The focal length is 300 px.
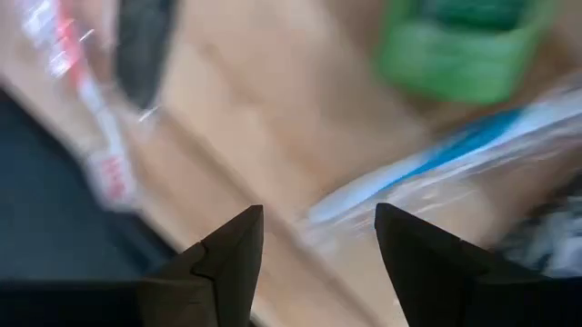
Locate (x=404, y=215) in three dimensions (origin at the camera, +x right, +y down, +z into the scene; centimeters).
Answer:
(3.4, 1.6, 9.2)

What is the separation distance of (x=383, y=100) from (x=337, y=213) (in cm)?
6.1

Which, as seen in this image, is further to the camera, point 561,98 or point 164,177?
point 164,177

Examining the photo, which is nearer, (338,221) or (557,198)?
(557,198)

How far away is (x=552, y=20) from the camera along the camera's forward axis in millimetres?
82

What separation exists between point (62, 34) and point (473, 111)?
0.18 meters

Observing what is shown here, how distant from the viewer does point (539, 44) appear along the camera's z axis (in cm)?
8.5

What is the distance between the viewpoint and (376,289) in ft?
0.53

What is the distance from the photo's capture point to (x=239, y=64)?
125 mm

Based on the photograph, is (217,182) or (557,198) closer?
(557,198)

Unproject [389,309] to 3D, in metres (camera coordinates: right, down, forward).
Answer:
(0.053, 0.083, 0.166)

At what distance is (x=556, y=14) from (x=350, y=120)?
6.7 cm

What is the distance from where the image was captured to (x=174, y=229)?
0.676ft

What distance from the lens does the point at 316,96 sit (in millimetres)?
118

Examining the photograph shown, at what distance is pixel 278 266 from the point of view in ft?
0.60

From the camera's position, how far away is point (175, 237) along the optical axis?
8.28 inches

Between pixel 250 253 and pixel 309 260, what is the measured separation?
9.5cm

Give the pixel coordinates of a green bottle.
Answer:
(459, 41)
